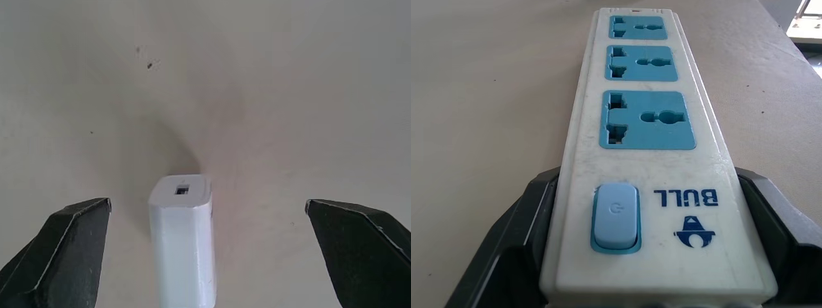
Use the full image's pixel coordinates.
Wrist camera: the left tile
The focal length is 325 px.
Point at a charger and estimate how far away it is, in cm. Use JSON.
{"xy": [182, 241], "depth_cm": 11.8}
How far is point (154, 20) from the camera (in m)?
0.129
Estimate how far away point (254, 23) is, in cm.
12.7
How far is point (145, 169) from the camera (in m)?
0.147
